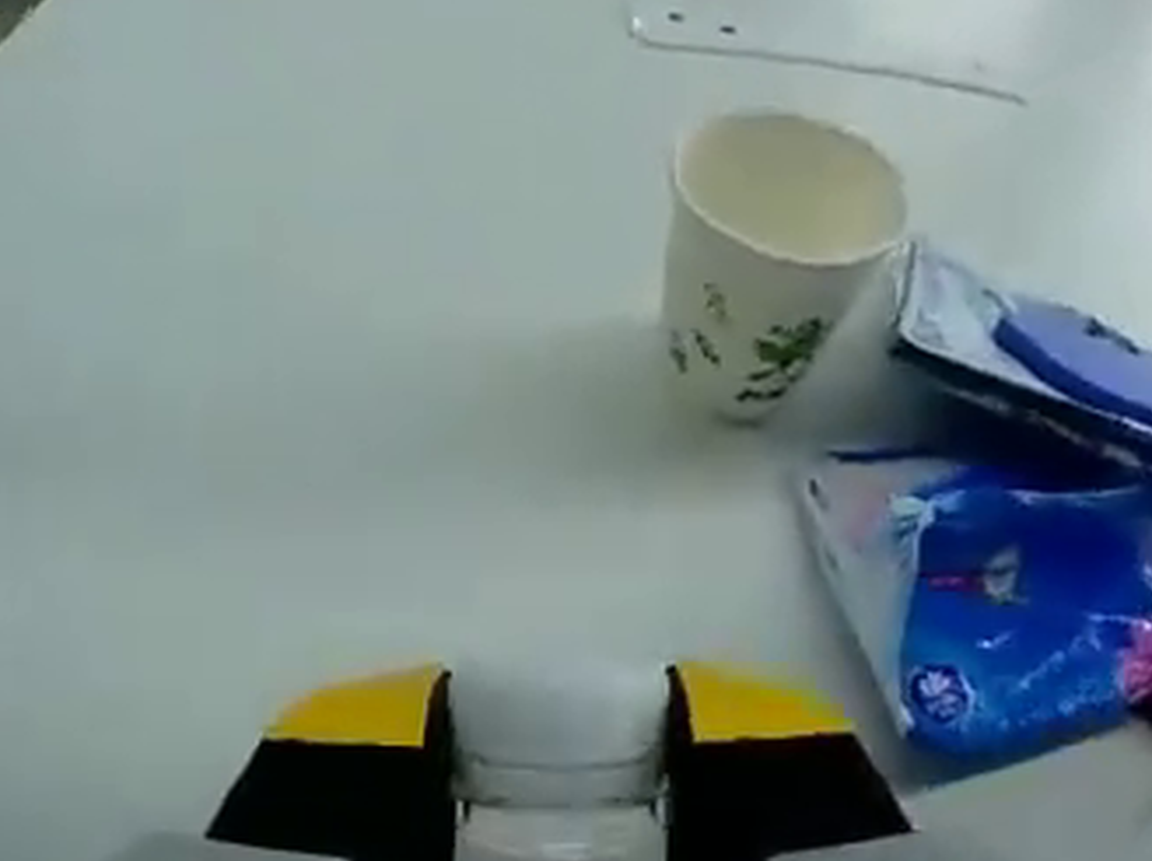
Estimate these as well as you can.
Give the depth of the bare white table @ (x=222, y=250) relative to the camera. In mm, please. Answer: 273 millimetres
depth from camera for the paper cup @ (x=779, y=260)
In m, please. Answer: 0.175 metres
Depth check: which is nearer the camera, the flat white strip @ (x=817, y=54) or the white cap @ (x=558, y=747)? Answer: the white cap
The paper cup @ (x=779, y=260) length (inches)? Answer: 3.6 inches
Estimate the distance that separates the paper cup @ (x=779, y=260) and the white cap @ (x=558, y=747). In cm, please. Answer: 12.5 centimetres
